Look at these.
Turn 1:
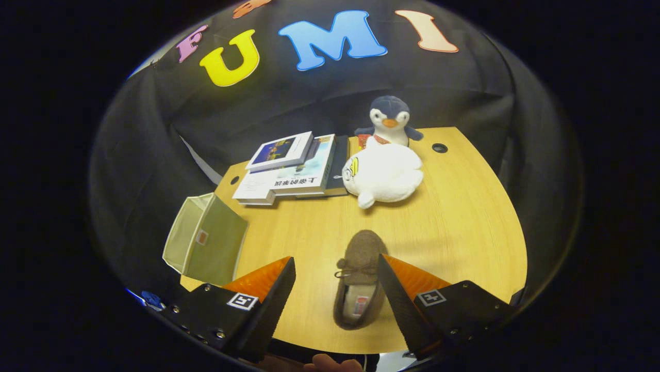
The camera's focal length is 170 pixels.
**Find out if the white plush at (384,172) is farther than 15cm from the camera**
Yes.

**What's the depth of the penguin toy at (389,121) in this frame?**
33.6cm.

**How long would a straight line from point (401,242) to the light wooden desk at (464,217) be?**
17.4cm.

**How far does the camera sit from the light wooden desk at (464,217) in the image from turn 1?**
31.5cm.

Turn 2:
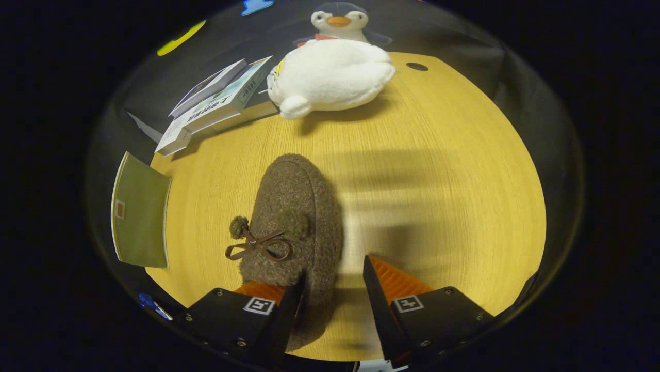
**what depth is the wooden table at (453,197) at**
17.2cm.

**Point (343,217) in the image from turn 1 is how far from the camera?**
42.0cm.

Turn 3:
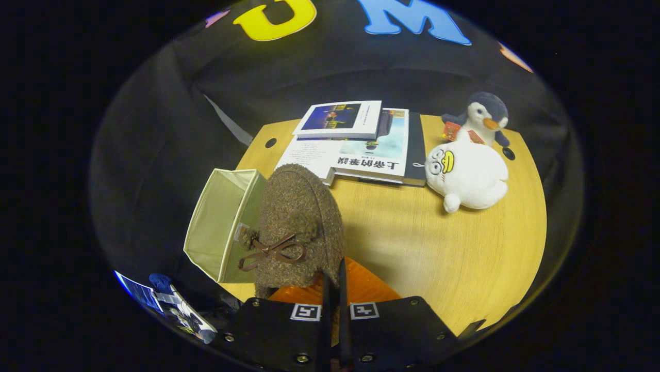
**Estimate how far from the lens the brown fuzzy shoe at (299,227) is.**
11.7cm.

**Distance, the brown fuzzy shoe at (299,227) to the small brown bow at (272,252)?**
3.1cm.

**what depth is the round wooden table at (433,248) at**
29.9cm.

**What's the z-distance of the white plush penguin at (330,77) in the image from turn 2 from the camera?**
14.9cm.

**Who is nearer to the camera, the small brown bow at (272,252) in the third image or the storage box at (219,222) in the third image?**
The small brown bow.

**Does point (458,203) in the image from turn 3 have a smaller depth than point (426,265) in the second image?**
No.

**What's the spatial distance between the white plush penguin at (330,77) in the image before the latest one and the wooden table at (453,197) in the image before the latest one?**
21.7cm.

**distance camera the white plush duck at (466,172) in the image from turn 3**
24.4cm.

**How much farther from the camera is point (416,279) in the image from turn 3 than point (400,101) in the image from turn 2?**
4.3cm.

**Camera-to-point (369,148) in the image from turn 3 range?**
37.7cm.

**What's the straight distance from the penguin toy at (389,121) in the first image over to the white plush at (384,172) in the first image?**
13.9cm.

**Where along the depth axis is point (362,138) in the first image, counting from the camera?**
45.0cm.

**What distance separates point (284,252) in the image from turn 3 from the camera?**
11.3cm.

